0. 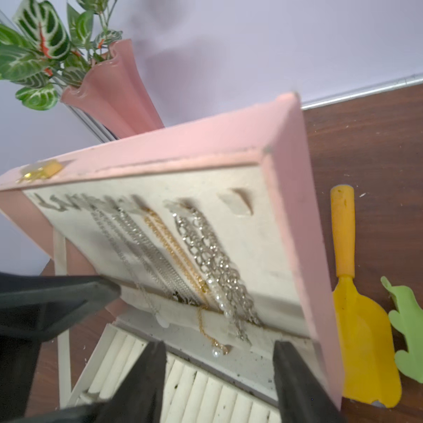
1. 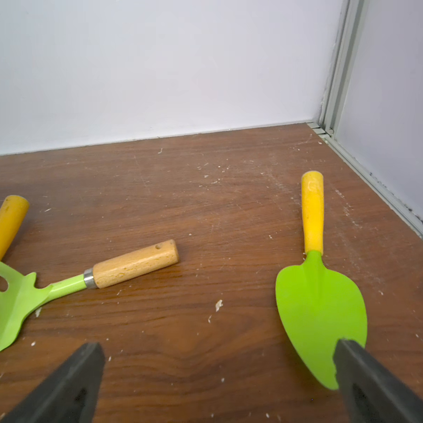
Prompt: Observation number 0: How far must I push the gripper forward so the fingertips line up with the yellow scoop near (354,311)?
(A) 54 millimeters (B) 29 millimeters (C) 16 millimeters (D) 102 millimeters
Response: D

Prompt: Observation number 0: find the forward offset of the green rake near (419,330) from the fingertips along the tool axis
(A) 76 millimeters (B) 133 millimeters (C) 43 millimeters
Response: A

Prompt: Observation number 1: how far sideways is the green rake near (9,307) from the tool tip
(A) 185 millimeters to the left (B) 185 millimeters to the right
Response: A

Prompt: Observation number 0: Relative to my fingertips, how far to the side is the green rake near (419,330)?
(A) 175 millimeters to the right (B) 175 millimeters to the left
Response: A

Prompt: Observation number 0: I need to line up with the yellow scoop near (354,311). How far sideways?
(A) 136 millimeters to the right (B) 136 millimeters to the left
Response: A

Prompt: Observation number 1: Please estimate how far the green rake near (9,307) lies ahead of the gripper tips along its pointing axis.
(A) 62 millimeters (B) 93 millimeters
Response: B

